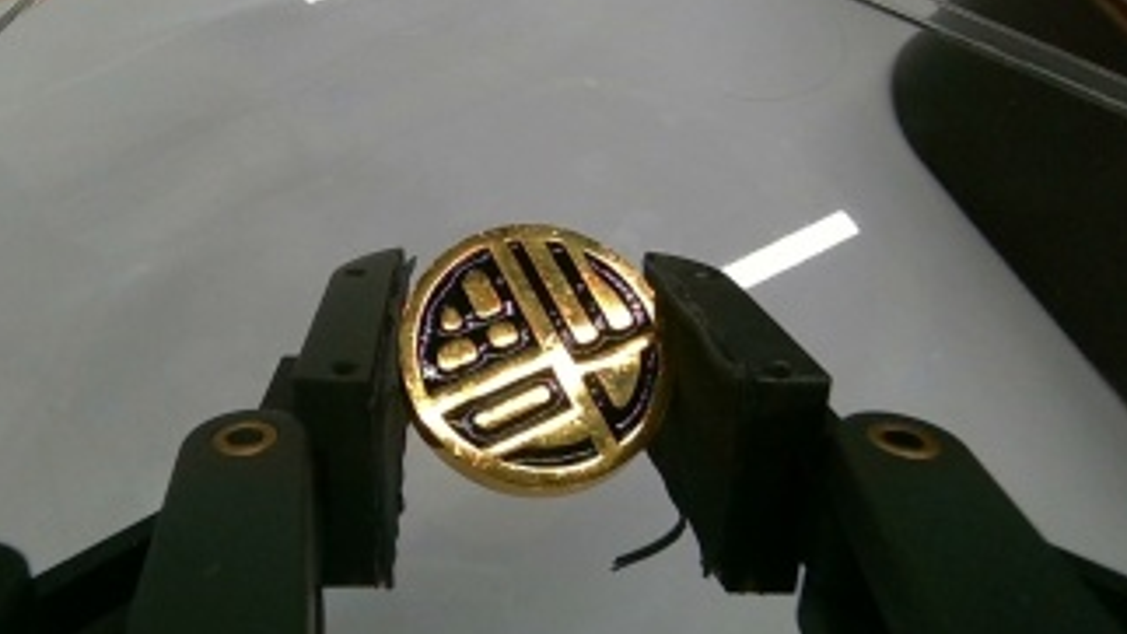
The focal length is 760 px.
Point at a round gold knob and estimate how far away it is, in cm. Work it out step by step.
Pixel: (533, 359)
Endpoints: (533, 225), (533, 492)
Size in the image = 492 - 225 = 267 px
True size ≈ 3.4 cm
Distance = focal length · true size / size in the image = 760 · 3.4 / 267 = 9.7 cm
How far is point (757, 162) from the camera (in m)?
0.219
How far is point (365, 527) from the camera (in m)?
0.078
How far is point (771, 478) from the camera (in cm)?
7.6
